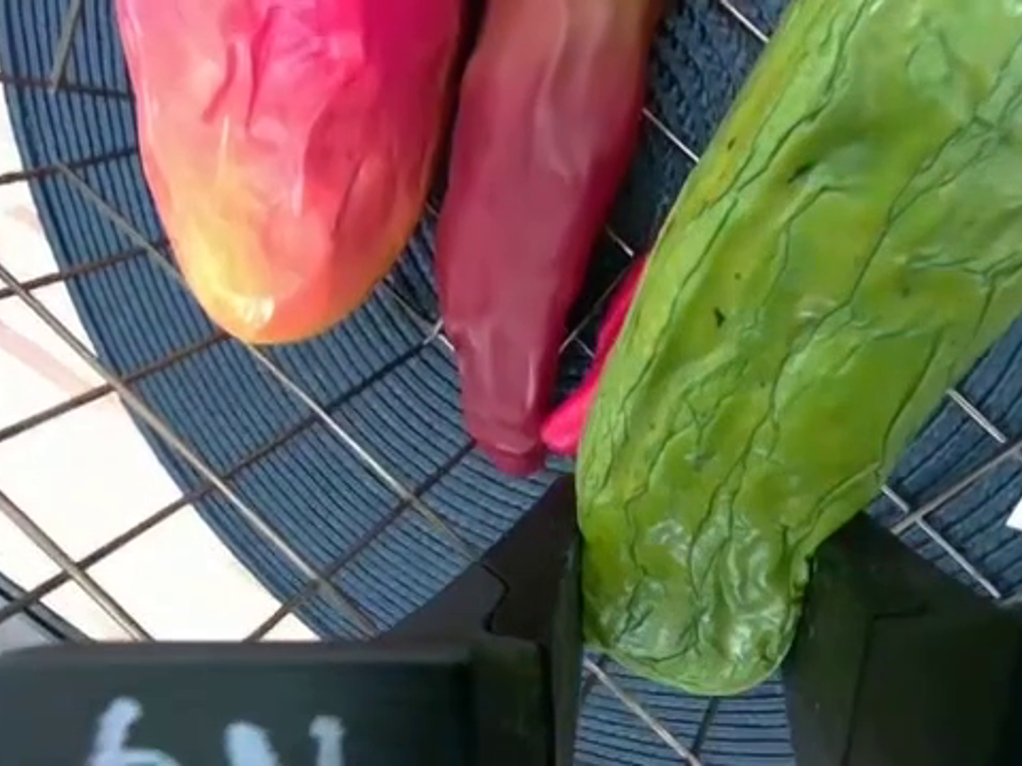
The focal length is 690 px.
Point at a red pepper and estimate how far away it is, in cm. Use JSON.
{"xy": [550, 103], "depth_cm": 13.2}
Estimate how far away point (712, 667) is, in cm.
8.5
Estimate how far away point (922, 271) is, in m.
0.066
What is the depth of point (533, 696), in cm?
6.2
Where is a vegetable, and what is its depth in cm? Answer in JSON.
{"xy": [886, 203], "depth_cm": 6.5}
